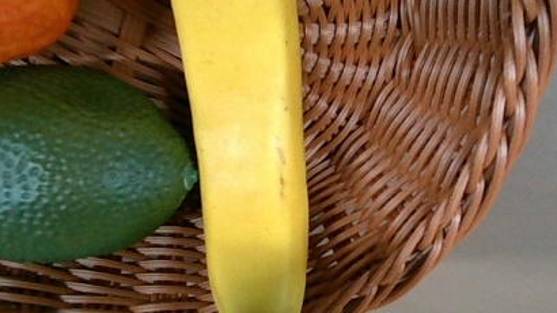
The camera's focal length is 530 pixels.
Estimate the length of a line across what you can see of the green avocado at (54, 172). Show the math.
True span ≈ 6.3 cm
Edge pixels: (54, 66), (54, 263)
Span in the image = 263 − 66 = 197 px
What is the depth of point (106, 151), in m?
0.159
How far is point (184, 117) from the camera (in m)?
0.202
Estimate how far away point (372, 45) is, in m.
0.194
